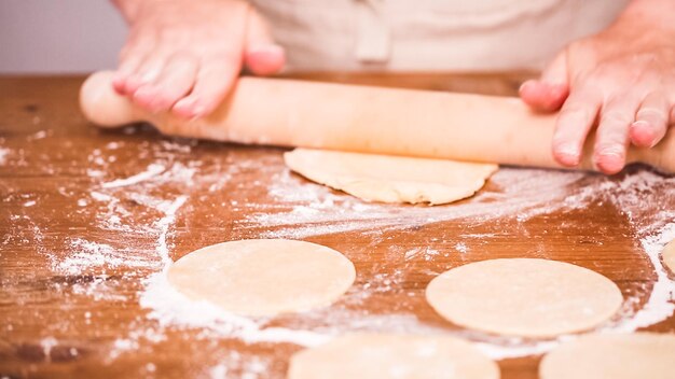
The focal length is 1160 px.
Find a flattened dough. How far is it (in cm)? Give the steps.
Pixel: (391, 174)
Endpoints: (286, 164), (484, 183)
Span in pixels = √((484 - 286)² + (183 - 164)²) = 199 px
True span ≈ 12.2 cm
Depth = focal length × true span / span in pixels = 1160 × 12.2 / 199 = 71.1 cm
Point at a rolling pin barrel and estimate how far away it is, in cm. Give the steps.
Pixel: (364, 120)
Endpoints: (80, 98), (671, 145)
Span in pixels = √((671 - 80)² + (145 - 98)²) = 593 px
True span ≈ 37.6 cm
Depth = focal length × true span / span in pixels = 1160 × 37.6 / 593 = 73.6 cm
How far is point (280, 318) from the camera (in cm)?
56.9
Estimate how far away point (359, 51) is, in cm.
86.5
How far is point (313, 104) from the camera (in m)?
0.746
